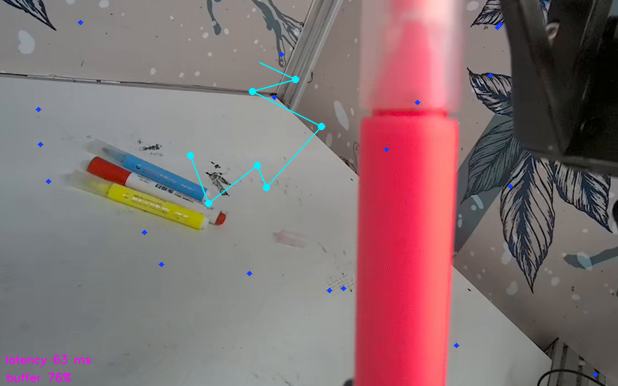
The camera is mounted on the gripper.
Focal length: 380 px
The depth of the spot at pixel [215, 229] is 47 cm.
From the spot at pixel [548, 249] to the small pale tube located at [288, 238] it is 43 cm.
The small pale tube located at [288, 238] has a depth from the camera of 51 cm.
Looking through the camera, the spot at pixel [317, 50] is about 84 cm away.
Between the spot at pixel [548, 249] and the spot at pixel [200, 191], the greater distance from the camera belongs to the spot at pixel [548, 249].
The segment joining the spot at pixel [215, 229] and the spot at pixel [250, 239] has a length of 4 cm.
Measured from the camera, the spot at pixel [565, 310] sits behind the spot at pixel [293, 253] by 7 cm.
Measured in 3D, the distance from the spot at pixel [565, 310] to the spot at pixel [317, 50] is 68 cm.
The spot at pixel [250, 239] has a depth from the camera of 48 cm.
